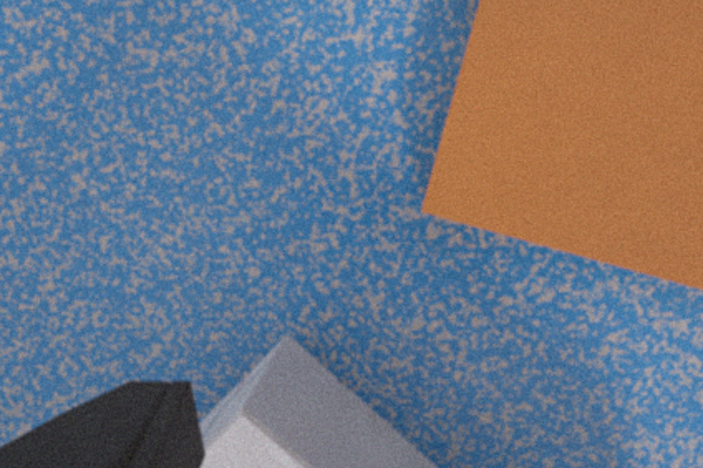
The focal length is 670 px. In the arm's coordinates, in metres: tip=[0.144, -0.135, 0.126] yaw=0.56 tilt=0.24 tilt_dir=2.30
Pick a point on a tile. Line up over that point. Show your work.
Tile: at (664, 63)
Going straight down, the gripper lands at: (488, 284)
Gap right in the picture ≈ 0.028 m
Gap up in the picture ≈ 0.044 m
Picture right, in the arm's axes = (cos(yaw), sin(yaw)) = (cos(0.56), sin(0.56)) = (0.847, 0.531)
Picture up, in the arm's axes = (-sin(yaw), cos(yaw)) = (-0.531, 0.847)
Move = gap right × picture right + gap up × picture up = 0.028 × (0.847, 0.531) + 0.044 × (-0.531, 0.847) = (0.000, 0.052) m
Target = tip + move = (0.144, -0.135) + (0.000, 0.052) = (0.144, -0.083) m
Distance to move = √(0.000² + 0.052²) = 0.052 m
Lined up already (within 0.02 m)? 0.052 ≥ 0.02, so no
